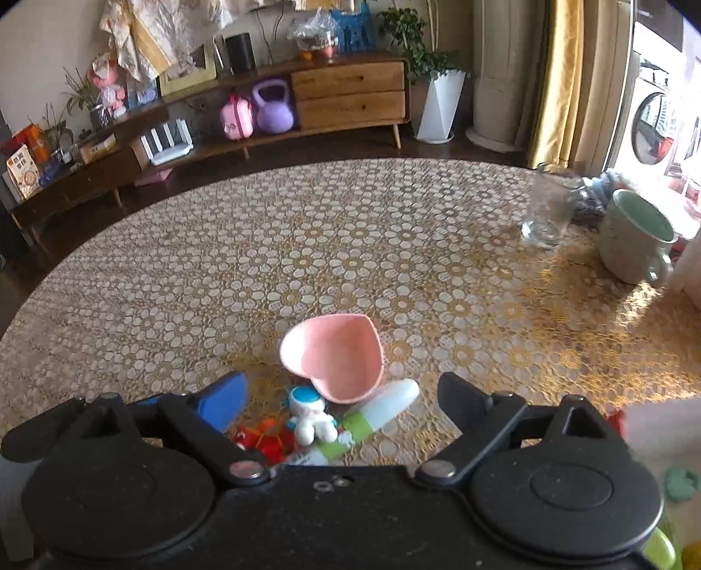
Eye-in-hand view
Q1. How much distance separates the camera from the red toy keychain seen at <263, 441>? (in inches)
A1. Its depth is about 7.4 in.

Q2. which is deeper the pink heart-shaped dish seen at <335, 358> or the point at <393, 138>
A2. The point at <393, 138> is the farther one.

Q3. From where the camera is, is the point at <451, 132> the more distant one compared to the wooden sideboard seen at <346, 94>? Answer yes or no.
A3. Yes.

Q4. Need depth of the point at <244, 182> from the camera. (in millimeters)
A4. 438 mm from the camera.

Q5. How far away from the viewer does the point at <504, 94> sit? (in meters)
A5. The point at <504, 94> sits about 1.177 m away.

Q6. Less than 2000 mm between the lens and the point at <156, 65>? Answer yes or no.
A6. Yes.

